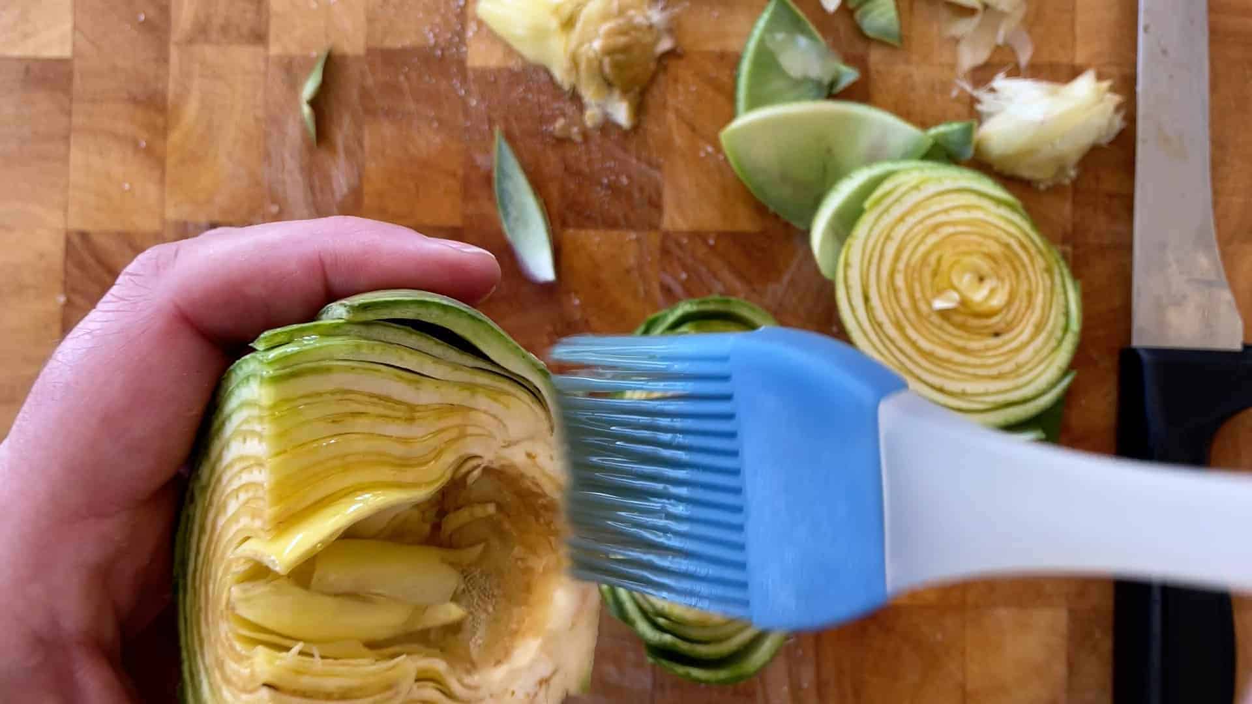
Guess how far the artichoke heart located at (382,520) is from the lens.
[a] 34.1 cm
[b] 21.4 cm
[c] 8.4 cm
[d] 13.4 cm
b
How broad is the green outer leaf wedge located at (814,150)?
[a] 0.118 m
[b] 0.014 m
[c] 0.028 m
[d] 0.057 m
c
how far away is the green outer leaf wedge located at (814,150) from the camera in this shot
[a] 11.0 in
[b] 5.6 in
a
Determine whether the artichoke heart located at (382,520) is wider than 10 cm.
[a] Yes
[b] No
b
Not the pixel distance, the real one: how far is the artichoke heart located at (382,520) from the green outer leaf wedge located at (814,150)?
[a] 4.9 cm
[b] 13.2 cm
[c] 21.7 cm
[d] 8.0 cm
b
